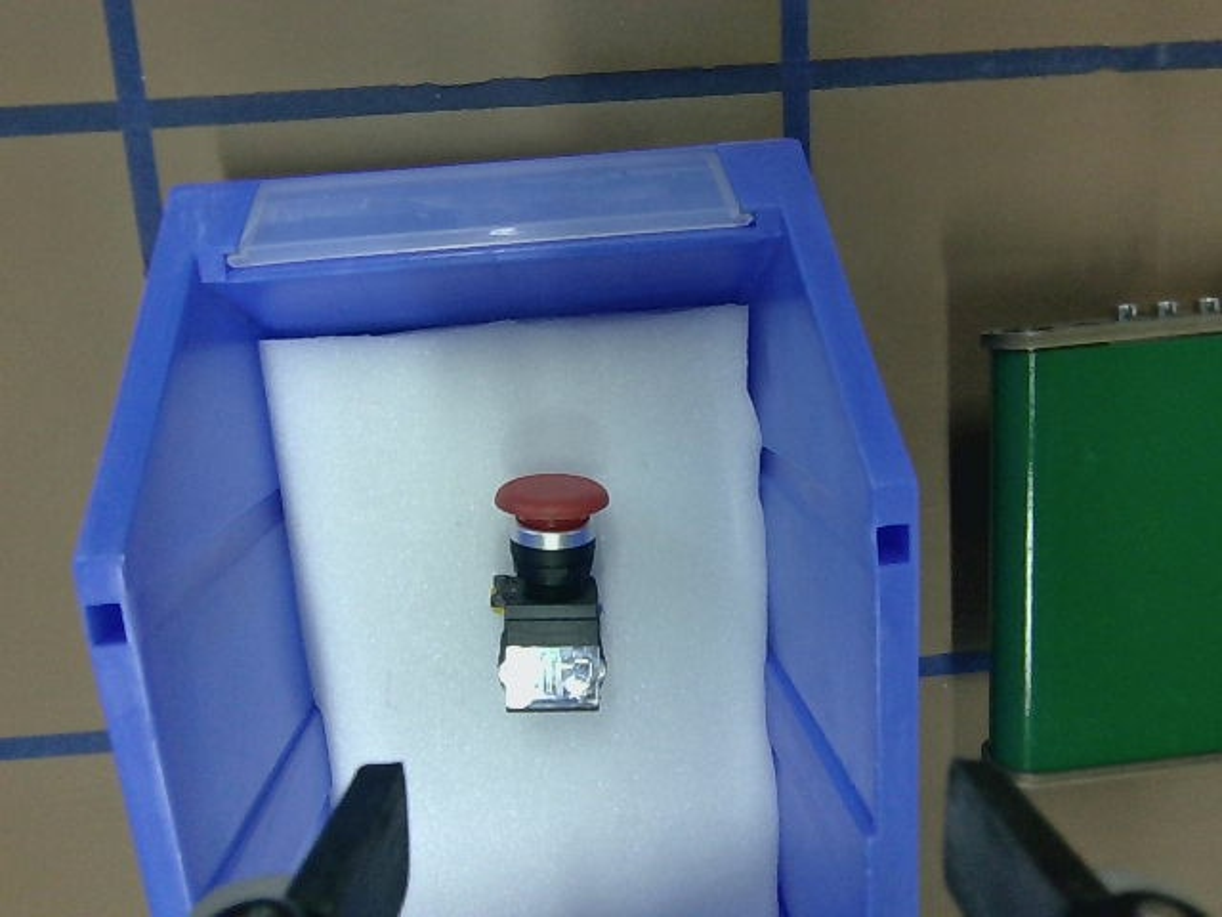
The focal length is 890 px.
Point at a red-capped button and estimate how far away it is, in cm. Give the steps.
Pixel: (545, 501)
Edge pixels: (495, 502), (608, 502)
Span in the image = 608 - 495 = 113 px
Actual span ≈ 3.7 cm
Distance = focal length × actual span / span in the image = 890 × 3.7 / 113 = 29.1 cm
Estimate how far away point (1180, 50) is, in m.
0.335
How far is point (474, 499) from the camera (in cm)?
31.8
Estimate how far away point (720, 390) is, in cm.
31.6
